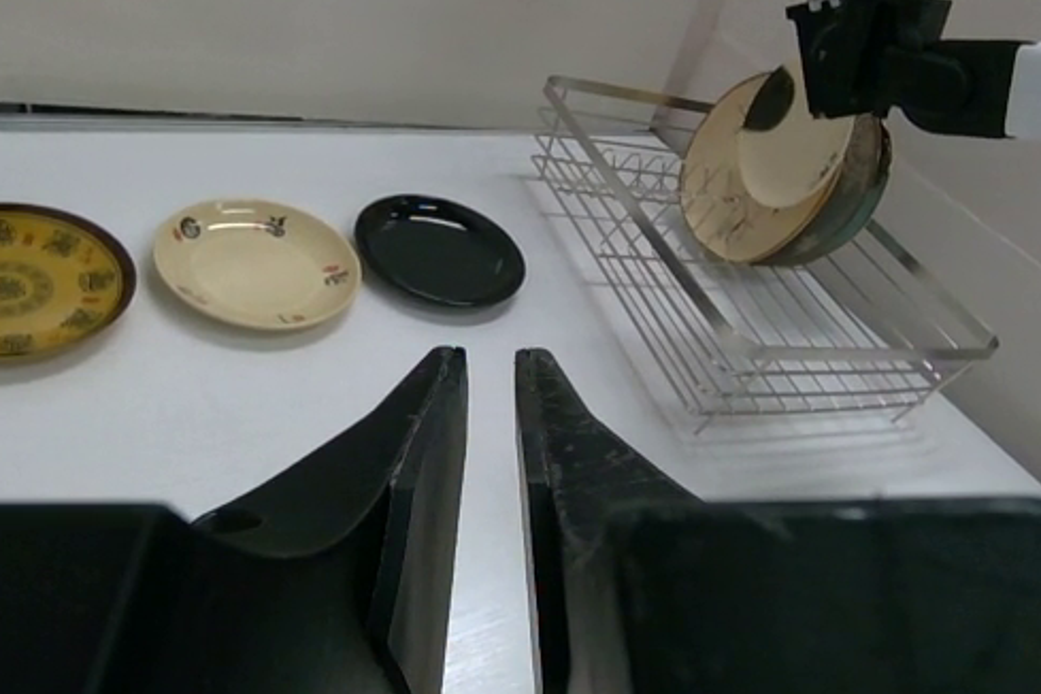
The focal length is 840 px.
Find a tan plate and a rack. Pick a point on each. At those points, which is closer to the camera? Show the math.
Tan plate: pixel (250, 262), depth: about 62.4 cm
Rack: pixel (856, 331), depth: about 87.9 cm
Compare the depths: 62.4 < 87.9
Closer: tan plate
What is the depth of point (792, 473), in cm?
65.4
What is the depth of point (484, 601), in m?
0.467
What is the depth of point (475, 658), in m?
0.439
